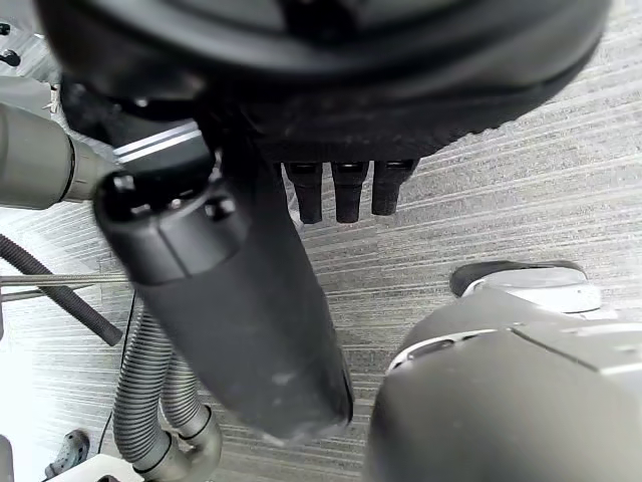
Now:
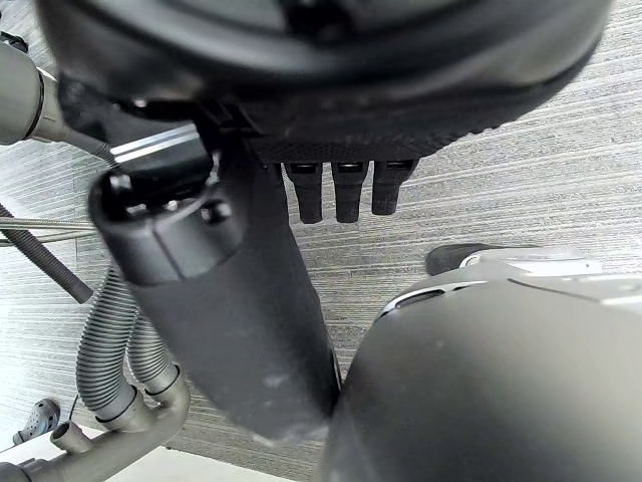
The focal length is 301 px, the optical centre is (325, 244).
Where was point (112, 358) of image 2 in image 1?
[148, 405]
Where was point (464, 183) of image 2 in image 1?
[485, 199]
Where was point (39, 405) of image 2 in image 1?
[69, 436]
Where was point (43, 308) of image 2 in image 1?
[71, 340]
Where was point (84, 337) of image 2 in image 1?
[121, 384]
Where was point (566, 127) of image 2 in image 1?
[587, 137]
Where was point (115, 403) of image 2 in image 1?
[152, 452]
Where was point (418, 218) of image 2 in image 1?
[440, 237]
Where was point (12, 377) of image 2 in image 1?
[42, 408]
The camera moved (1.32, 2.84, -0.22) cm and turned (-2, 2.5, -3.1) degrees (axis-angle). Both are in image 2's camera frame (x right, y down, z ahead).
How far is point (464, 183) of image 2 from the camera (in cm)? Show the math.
Same point in image 1: (485, 199)
Lens distortion: small
With the camera's turn undone = (485, 199) rotated by (2, -2.5, 3.1) degrees = (472, 198)
Disparity in y = 198 − 183 = 15 px
Pixels from centre = 198 − 244 = -46 px
Depth = (focal length × move down − pixels from centre × move ahead) / disparity = (301 × 2.84 − (-46) × (-0.22)) / 15 = (854.84 − 10.12) / 15 = 844.72 / 15 = 56.3 cm
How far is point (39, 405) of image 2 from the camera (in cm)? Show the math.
Same point in image 1: (69, 436)
Lens distortion: small
With the camera's turn undone = (69, 436) rotated by (2, -2.5, 3.1) degrees = (41, 414)
Disparity in y = 414 − 405 = 9 px, too small to triangulate
Depth by eye ≈ 96.2 cm
